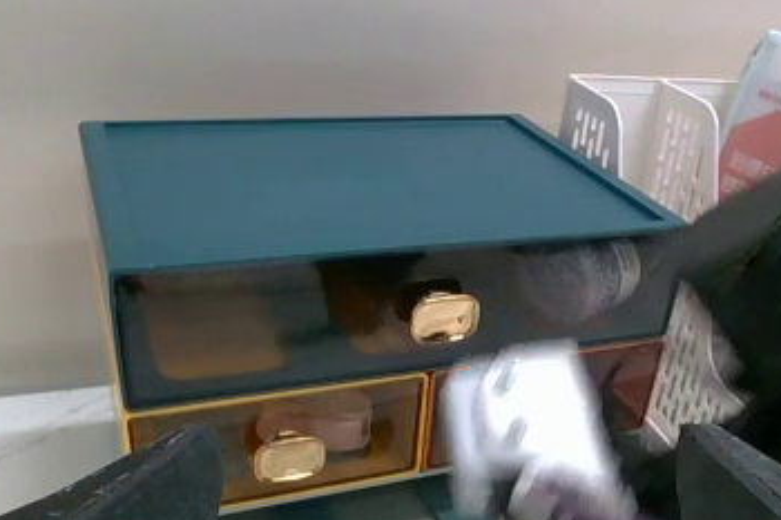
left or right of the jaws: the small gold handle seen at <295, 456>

left

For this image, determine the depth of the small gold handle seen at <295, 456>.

0.47 m

